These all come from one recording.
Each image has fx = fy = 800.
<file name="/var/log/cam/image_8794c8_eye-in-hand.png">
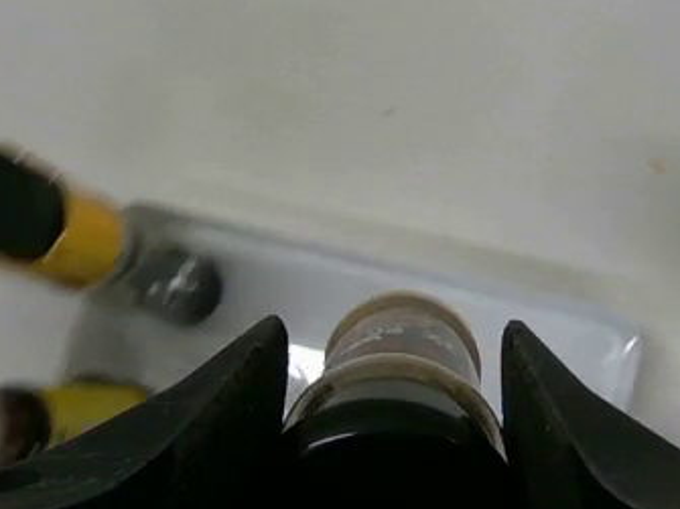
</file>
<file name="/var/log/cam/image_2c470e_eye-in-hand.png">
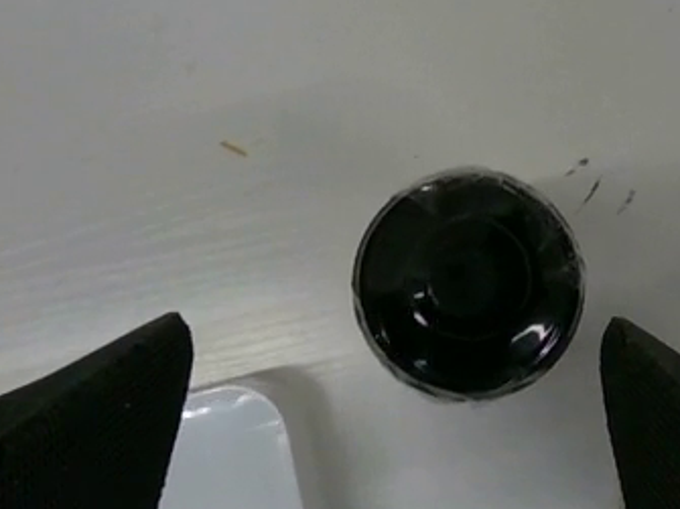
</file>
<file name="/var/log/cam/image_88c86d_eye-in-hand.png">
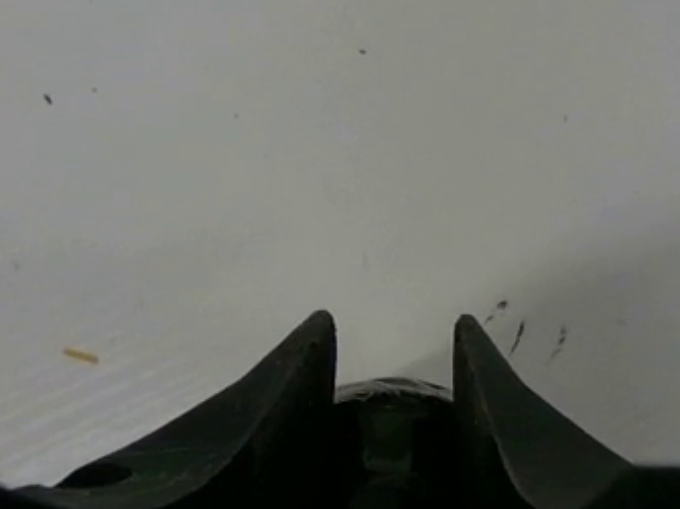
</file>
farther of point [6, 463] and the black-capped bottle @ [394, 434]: point [6, 463]
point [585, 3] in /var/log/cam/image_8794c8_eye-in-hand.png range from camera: 17 in
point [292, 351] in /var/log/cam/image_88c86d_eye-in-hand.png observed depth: 5 in
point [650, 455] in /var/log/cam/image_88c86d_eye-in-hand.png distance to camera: 10 in
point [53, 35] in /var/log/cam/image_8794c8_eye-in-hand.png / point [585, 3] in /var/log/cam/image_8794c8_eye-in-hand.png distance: 13 in
